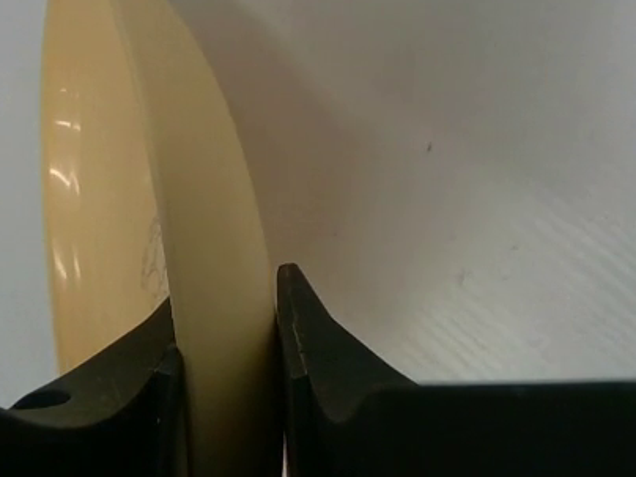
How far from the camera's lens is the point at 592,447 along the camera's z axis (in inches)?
1.32

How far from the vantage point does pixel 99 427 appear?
0.053m

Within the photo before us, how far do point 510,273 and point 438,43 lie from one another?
0.073m

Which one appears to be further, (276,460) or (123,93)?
(123,93)

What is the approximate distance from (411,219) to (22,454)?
0.168 m

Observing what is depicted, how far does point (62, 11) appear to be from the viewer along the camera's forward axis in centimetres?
20.3

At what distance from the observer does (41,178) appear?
0.783ft

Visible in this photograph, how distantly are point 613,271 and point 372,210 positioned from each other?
72 mm

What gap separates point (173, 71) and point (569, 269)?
13.2cm

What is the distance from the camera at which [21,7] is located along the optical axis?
0.240 m

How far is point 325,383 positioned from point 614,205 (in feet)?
0.428

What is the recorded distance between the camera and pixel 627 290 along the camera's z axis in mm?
183

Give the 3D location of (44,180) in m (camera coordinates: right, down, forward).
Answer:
(-0.108, -0.023, 0.238)

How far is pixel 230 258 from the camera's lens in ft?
0.342

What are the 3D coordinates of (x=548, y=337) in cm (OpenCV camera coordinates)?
(6.9, 3.0, 19.6)

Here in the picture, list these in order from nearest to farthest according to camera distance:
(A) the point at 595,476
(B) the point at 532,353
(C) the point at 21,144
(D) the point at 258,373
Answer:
1. (A) the point at 595,476
2. (D) the point at 258,373
3. (B) the point at 532,353
4. (C) the point at 21,144

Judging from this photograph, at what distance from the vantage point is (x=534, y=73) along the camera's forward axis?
176 mm

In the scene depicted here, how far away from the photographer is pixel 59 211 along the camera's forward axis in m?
0.239

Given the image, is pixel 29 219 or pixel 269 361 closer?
pixel 269 361

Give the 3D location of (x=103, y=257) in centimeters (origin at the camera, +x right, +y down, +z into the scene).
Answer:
(-8.3, 0.7, 23.7)

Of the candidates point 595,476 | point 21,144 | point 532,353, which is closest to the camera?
point 595,476

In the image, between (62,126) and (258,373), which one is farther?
(62,126)

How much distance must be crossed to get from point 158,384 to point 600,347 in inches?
5.99
